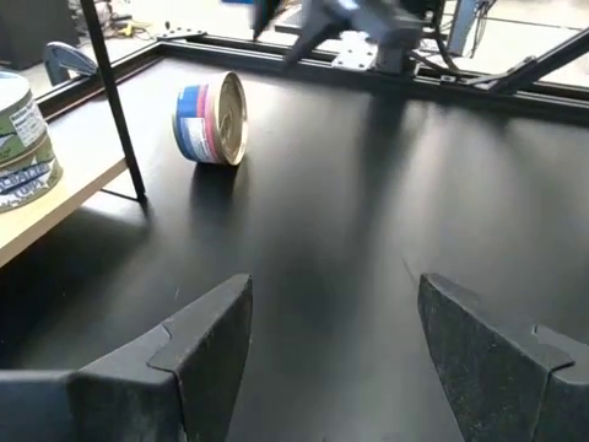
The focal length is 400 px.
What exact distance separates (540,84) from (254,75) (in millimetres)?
383

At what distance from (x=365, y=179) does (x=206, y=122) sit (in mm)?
153

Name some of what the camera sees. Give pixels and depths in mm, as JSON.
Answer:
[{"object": "tin", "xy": [214, 119], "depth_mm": 344}]

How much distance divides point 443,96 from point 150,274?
16.96 inches

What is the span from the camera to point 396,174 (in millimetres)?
382

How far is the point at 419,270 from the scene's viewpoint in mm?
288

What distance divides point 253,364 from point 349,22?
0.238 meters

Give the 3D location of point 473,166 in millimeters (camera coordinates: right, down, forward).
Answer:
(180, -55, 396)

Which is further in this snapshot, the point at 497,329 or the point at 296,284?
the point at 296,284

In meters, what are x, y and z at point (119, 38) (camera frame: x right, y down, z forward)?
(-1.446, -1.509, 3.319)

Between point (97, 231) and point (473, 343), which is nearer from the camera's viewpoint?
point (473, 343)

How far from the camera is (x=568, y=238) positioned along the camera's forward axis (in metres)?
0.315

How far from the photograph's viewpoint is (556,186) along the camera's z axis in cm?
37.0

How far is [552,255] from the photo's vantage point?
0.299m

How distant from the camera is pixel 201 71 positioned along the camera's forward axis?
1.910ft

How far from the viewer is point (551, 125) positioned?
0.461 meters

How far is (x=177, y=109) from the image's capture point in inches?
13.94
